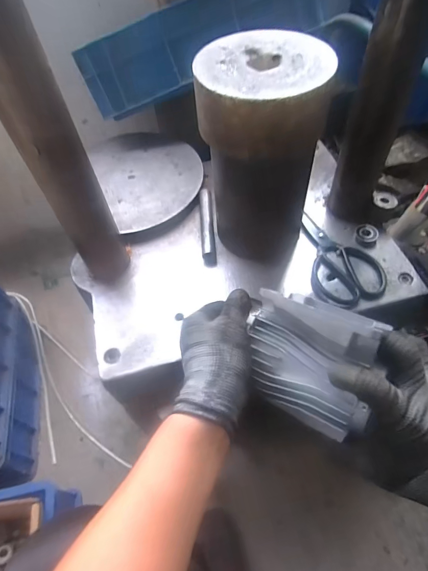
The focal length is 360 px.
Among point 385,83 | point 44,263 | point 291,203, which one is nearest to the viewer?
point 385,83

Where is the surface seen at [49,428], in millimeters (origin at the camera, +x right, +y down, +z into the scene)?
(-377, 326, 826)

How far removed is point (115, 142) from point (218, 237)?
30.3cm

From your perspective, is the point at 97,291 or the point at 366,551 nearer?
the point at 97,291

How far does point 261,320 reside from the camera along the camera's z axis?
14.62 inches

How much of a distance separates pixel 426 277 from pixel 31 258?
1029 mm

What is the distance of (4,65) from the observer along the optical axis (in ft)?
0.992

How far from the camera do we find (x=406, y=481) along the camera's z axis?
1.001ft

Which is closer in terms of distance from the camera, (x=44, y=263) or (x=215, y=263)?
(x=215, y=263)

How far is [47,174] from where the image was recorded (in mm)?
383

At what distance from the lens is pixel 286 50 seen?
0.379 metres

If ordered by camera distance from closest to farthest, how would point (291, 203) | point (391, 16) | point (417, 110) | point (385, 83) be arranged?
point (391, 16), point (385, 83), point (291, 203), point (417, 110)

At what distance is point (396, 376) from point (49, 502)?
2.028ft

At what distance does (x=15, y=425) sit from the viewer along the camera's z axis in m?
0.731

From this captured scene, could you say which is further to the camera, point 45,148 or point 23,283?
point 23,283

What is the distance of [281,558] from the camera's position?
2.203ft

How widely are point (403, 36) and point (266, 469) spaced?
74.6cm

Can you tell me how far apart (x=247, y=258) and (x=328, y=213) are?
0.509 feet

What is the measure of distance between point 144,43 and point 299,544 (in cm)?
92.8

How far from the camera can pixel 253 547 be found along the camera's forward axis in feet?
2.225

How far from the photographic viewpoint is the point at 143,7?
755 millimetres

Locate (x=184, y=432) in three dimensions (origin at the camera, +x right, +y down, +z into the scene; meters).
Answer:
(-0.025, 0.123, 0.303)

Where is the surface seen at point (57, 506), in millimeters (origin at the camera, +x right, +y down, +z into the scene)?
(-272, 385, 630)
